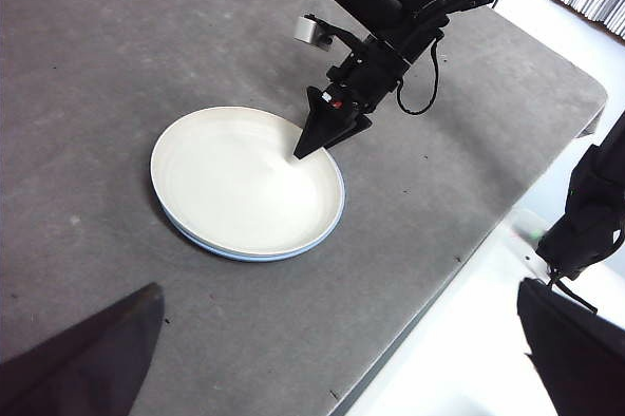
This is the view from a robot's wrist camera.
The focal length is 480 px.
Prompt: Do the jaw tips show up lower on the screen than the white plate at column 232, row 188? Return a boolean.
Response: true

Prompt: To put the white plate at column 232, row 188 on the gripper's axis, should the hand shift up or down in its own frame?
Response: down

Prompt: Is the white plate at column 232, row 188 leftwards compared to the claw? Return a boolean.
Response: true

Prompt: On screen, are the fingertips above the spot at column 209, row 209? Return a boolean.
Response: false

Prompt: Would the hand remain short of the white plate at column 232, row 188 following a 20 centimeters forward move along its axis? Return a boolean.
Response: true

